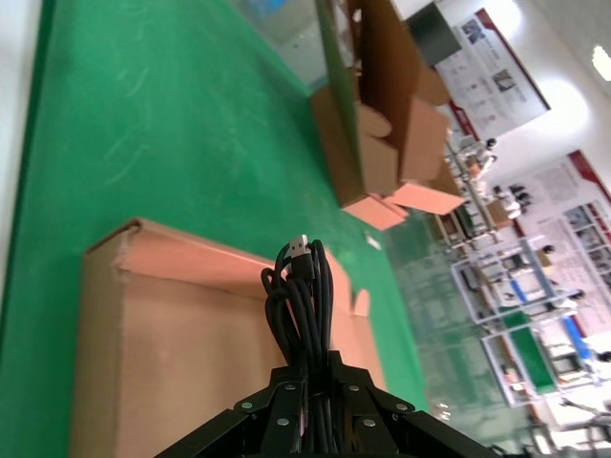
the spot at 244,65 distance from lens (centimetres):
51.5
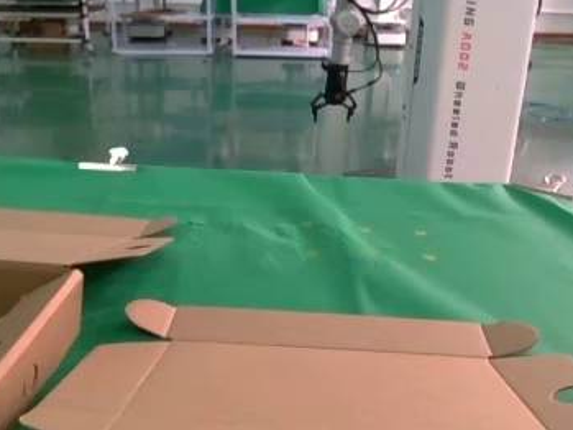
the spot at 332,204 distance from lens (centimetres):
72.1
